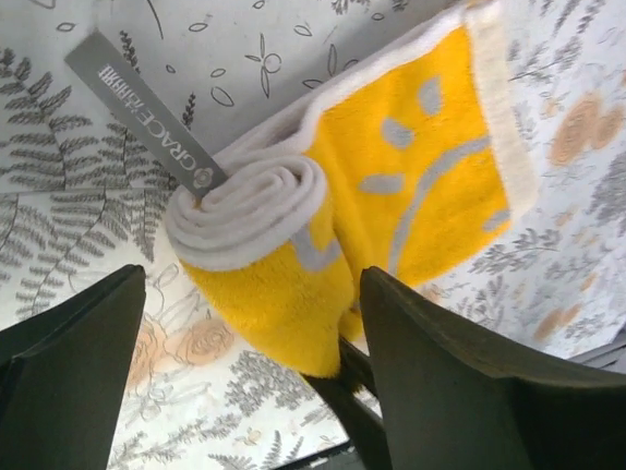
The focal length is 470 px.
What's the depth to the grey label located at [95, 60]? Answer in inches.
Roughly 5.1 in from the viewpoint.

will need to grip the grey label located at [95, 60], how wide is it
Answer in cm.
The grey label located at [95, 60]: about 1.3 cm.

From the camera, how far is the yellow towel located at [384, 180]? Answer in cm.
Maybe 18.8 cm.

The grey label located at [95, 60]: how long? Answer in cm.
Looks like 5.8 cm.

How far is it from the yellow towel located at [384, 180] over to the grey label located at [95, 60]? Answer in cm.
Somewhere around 11.6 cm.

